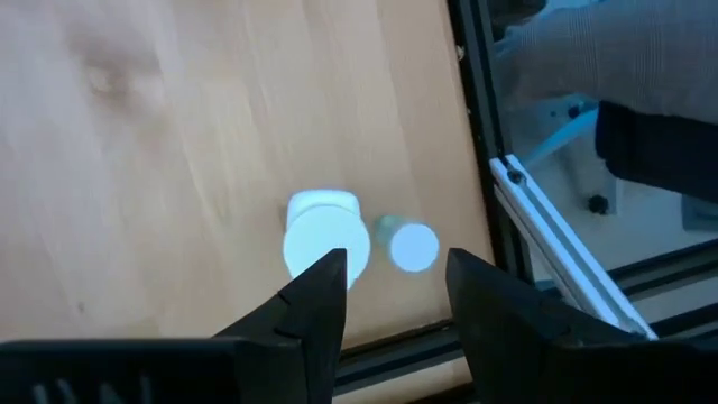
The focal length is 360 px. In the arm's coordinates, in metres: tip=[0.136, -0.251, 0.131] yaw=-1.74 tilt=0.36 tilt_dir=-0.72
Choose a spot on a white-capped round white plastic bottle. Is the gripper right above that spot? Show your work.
White-capped round white plastic bottle: pixel (325, 223)
Going straight down, the gripper lands at: (360, 242)
Error right in the picture: about -0.017 m
Error up in the picture: about 0.008 m
Picture right, in the arm's axes = (cos(yaw), sin(yaw)) = (cos(-1.74), sin(-1.74)) = (-0.168, -0.986)
Picture up, in the arm's axes = (-sin(yaw), cos(yaw)) = (0.986, -0.168)
Move = error right * picture right + error up * picture up = -0.017 * (-0.168, -0.986) + 0.008 * (0.986, -0.168) = (0.011, 0.015) m
New position = tip + move = (0.136, -0.251) + (0.011, 0.015) = (0.147, -0.236) m
Distance to move = sqrt(0.011^2 + 0.015^2) = 0.019 m
Lined up (within 0.02 m)? 0.019 < 0.02, so yes
